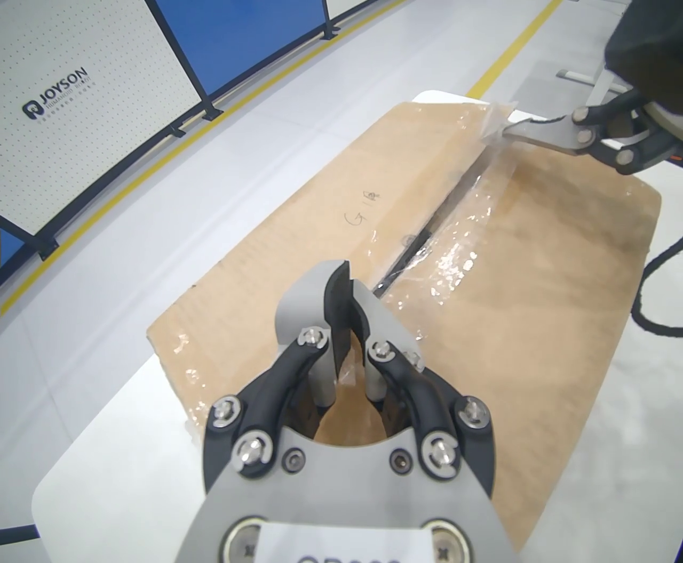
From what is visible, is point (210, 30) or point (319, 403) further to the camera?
point (210, 30)

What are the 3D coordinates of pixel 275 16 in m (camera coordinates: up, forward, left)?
(2.138, 1.904, 0.597)

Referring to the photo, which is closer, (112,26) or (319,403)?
(319,403)

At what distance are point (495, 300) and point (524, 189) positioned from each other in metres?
0.094

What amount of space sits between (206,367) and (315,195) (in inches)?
5.83

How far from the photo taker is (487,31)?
1.983 metres

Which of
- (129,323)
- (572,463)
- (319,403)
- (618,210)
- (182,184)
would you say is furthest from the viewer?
(182,184)

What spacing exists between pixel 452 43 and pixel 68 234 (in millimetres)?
3154

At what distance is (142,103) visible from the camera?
1557 mm

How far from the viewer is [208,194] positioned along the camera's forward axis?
57.88 inches

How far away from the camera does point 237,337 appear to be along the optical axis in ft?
0.506

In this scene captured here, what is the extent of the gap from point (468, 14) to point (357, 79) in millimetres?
1551

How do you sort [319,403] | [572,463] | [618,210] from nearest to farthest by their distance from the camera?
[319,403] < [618,210] < [572,463]

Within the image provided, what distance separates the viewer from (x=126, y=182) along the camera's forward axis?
1.692 meters

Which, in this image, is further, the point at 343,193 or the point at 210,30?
the point at 210,30

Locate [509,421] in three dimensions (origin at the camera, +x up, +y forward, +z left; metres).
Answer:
(-0.066, 0.116, -0.076)

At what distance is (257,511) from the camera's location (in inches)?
1.96

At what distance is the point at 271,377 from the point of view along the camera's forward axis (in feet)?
0.255

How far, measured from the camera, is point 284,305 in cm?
10.0

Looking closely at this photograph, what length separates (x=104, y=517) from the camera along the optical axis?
0.258 m

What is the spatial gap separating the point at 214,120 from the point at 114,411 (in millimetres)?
2245

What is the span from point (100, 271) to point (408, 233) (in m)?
1.812

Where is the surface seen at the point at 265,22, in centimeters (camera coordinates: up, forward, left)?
(205.2, 187.9, 66.3)
